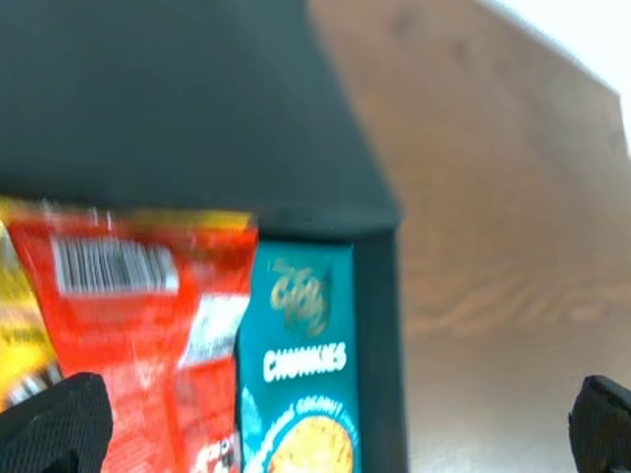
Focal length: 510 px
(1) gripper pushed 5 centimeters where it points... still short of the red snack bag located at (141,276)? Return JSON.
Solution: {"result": true}
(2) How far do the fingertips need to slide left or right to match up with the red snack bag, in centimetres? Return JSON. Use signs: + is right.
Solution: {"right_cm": -7}
